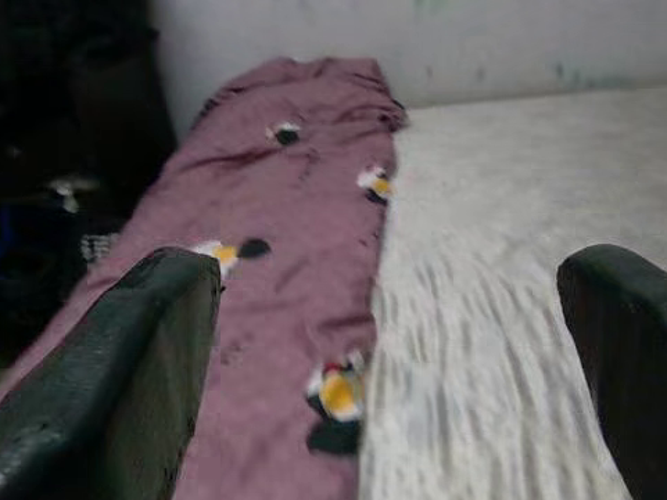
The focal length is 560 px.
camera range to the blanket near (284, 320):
662 millimetres
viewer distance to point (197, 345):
92 millimetres
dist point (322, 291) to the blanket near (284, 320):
65 millimetres
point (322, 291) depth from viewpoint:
701 millimetres
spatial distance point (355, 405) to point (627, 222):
484 millimetres
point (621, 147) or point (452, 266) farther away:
point (621, 147)
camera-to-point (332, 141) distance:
1090 millimetres
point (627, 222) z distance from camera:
765 millimetres
